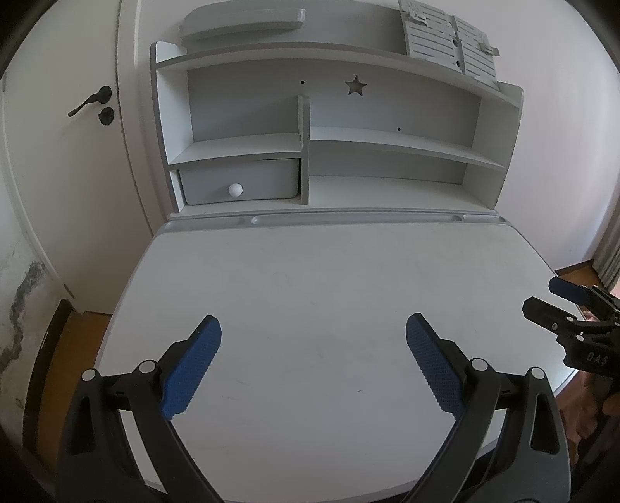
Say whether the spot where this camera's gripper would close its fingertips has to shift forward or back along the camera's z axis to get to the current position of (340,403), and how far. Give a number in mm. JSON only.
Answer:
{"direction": "forward", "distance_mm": 53}

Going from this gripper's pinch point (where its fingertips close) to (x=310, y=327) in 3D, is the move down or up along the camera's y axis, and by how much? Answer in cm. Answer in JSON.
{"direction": "down", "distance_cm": 4.8}

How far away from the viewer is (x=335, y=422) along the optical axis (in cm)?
16.9

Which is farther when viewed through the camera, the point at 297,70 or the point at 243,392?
the point at 297,70

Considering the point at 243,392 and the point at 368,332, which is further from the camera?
the point at 368,332

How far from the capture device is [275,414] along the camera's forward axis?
0.174m

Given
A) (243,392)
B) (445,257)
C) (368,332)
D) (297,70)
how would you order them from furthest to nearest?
(297,70) > (445,257) > (368,332) > (243,392)

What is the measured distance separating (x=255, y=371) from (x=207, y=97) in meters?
0.532

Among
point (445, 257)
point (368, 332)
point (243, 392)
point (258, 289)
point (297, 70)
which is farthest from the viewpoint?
point (297, 70)

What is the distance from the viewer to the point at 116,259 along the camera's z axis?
67.9cm

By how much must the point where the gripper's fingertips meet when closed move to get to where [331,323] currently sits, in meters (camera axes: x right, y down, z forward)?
(0.023, 0.045, 0.124)

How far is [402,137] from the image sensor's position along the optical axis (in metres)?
0.463

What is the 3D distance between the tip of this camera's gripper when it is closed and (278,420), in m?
0.124

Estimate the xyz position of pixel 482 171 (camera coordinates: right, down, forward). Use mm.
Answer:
(477, -220, 510)

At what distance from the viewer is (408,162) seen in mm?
558

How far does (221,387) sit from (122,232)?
0.724m

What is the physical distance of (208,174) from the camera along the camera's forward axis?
0.403 metres

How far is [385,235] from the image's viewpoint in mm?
382

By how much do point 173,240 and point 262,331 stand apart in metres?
0.240

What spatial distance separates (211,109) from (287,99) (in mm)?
172

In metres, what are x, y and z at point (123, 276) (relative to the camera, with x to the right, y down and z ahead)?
(-0.749, 0.100, 0.733)

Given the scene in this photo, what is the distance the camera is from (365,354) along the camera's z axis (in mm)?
224

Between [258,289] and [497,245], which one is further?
[497,245]

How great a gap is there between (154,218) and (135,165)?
17.7 centimetres

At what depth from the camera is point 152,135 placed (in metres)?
0.460

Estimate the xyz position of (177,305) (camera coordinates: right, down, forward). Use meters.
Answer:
(-0.167, 0.068, 0.260)

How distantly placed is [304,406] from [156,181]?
64.8 centimetres
